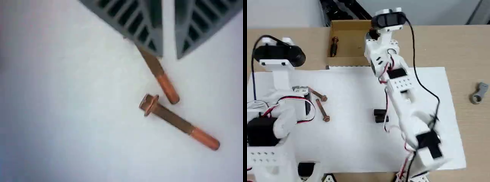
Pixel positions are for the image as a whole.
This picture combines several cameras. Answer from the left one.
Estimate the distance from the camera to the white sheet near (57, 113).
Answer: 31.4 centimetres.
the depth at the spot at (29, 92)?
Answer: 32.6 centimetres.
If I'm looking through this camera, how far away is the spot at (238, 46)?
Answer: 33.1 centimetres.
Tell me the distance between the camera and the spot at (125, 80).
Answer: 32.5 centimetres.
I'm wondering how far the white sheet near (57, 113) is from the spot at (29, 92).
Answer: 7.0 centimetres.
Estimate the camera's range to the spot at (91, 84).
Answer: 32.5 centimetres.
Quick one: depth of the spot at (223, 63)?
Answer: 32.4 centimetres.
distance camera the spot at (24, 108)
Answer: 31.9 centimetres.
